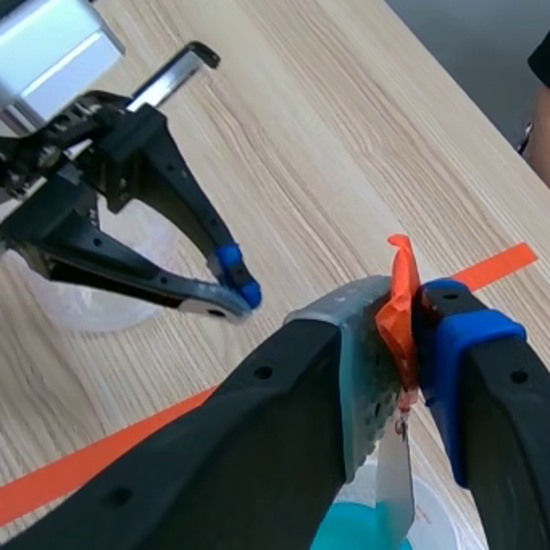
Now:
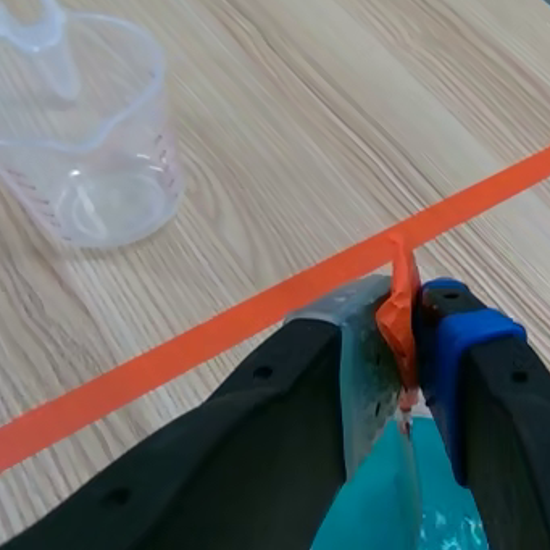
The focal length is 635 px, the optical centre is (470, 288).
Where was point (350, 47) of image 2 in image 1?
[320, 153]
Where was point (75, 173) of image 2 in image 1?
hidden
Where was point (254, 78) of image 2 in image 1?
[234, 175]
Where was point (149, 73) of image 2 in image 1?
hidden
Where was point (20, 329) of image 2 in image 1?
[22, 398]
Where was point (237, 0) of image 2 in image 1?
[224, 96]
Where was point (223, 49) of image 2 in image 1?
[209, 143]
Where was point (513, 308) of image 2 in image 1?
hidden
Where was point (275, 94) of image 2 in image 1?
[252, 192]
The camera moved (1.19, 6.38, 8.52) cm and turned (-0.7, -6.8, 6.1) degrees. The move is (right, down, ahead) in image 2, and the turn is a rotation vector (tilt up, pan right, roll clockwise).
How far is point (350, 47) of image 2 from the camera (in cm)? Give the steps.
In image 1: (320, 153)
Lens distortion: small
With the camera's turn undone = (320, 153) rotated by (0.7, 6.8, -6.1) degrees = (384, 160)
Disparity in y = 160 − 47 = 113 px
Pixels from centre = 160 − 288 = -128 px
Depth = (focal length × move down − pixels from centre × move ahead) / disparity = (635 × 6.38 − (-128) × 8.52) / 113 = (4051.3 − (-1090.56)) / 113 = 5141.86 / 113 = 45.5 cm
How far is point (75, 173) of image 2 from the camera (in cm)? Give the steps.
In image 1: hidden, so can't triangulate
Estimated depth ≈ 27.0 cm
